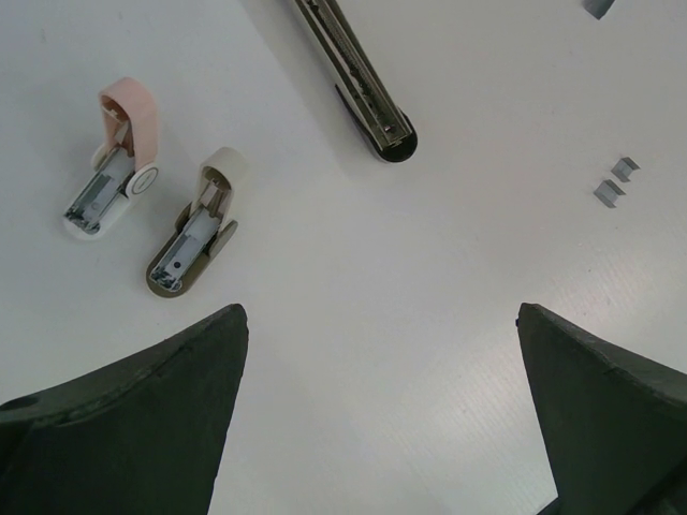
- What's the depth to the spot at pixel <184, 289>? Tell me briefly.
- About 11.8 inches from the camera.
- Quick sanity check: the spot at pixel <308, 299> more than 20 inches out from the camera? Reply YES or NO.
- NO
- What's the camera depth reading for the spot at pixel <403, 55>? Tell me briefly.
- 12.2 inches from the camera.
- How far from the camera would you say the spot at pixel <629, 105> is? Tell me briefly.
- Roughly 12.5 inches from the viewpoint.
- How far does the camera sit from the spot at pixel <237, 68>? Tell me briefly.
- Close to 12.0 inches.
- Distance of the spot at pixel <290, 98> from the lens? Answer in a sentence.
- It's 12.1 inches away.
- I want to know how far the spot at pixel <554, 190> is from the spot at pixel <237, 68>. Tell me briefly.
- Looks like 9.0 inches.
